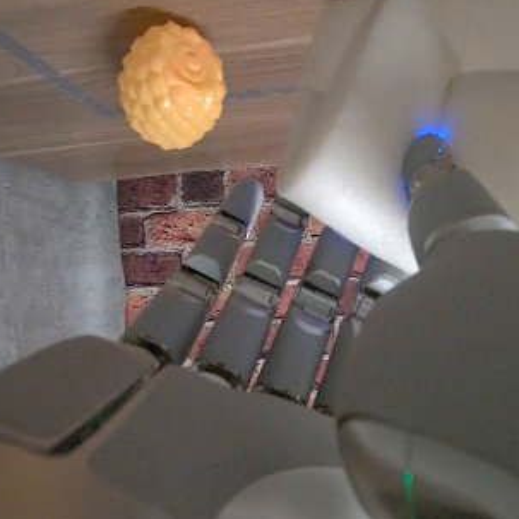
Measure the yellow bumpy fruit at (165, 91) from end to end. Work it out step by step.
Actual size ≈ 9.1 cm
Edge pixels: (132, 125), (210, 47)
Apparent size = √((210 - 132)² + (125 - 47)²) = 110 px
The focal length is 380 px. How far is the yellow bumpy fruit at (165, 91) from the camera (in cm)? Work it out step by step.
Distance from the camera = focal length · actual size / apparent size = 380 · 9.1 / 110 = 31.4 cm
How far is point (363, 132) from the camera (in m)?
0.118
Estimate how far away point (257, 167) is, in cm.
71.2
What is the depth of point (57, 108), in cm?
44.8
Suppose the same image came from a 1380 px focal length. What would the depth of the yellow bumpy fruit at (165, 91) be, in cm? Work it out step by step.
Distance from the camera = focal length · actual size / apparent size = 1380 · 9.1 / 110 = 114.2 cm
